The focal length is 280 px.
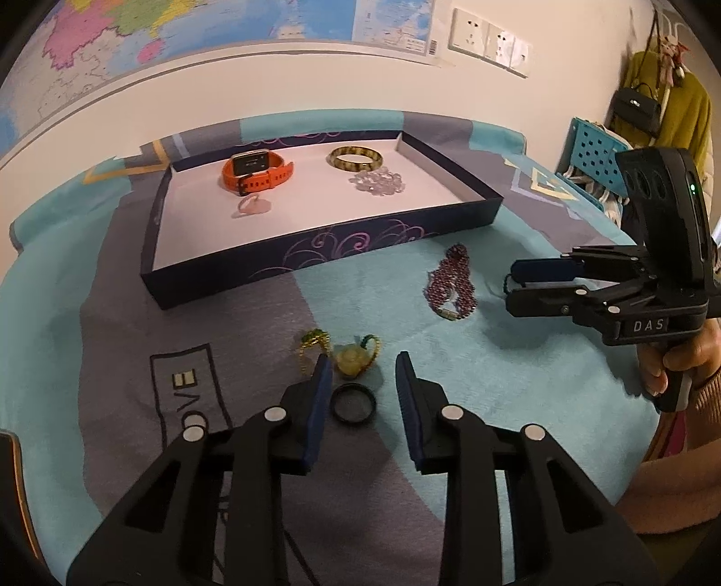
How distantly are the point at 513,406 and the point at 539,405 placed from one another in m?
0.020

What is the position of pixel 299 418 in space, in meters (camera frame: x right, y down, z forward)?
(-0.019, 0.038, 0.075)

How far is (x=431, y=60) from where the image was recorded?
33.3cm

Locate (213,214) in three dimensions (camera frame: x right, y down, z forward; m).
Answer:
(-0.130, -0.067, 0.210)

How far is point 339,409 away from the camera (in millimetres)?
124

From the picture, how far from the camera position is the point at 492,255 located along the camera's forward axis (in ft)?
0.711

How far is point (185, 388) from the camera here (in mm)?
116

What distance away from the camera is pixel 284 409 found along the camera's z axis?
78 mm

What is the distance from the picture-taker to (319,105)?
33.4 centimetres

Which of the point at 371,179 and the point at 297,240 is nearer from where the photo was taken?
the point at 297,240

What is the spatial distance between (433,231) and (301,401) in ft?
0.576

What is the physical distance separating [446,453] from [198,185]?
12.20 inches

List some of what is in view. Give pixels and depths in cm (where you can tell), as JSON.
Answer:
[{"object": "clear bead bracelet", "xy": [377, 183]}, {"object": "orange watch", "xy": [257, 174]}, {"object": "blue chair", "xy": [595, 149]}, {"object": "purple bead bracelet", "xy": [451, 289]}, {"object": "dark blue tray", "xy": [316, 257], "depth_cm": 18.0}, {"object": "black ring", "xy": [354, 409]}]

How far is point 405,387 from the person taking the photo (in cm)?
9.7

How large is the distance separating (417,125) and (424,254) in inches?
12.71

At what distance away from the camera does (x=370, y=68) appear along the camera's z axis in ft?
1.041

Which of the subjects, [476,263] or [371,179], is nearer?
[476,263]

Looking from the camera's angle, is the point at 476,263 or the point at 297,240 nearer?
the point at 297,240
